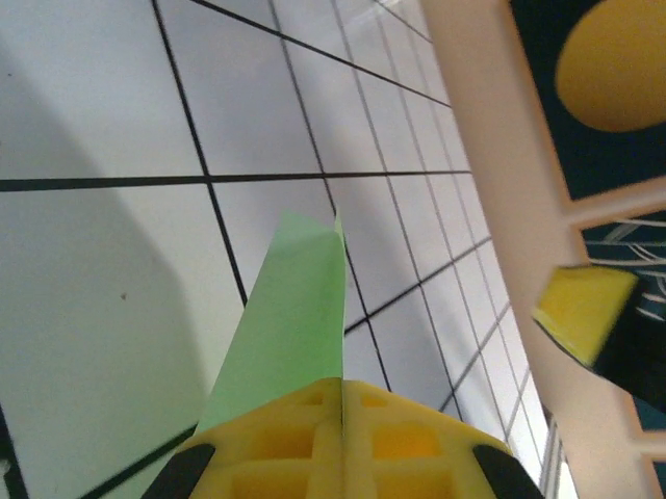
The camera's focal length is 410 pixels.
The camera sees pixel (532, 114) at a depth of 59.0 cm.
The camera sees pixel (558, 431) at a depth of 64.8 cm.
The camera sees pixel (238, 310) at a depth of 19.0 cm.
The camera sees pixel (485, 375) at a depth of 43.9 cm.
